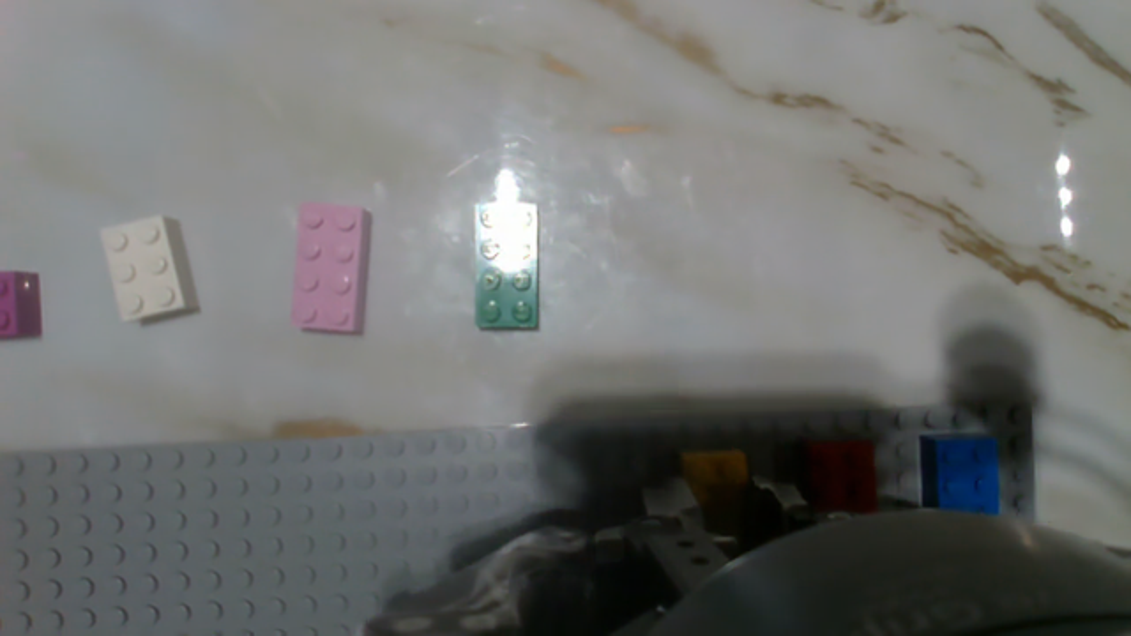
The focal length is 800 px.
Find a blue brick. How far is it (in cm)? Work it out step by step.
Pixel: (956, 458)
Edges: (923, 475), (997, 475)
Apparent size = 997 - 923 = 74 px
Physical size ≈ 1.9 cm
Distance from the camera = focal length * physical size / apparent size = 800 * 1.9 / 74 = 20.5 cm
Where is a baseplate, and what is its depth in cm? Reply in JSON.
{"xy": [250, 537], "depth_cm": 20.6}
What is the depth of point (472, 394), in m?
0.213
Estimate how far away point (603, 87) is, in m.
0.214
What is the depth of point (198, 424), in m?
0.209
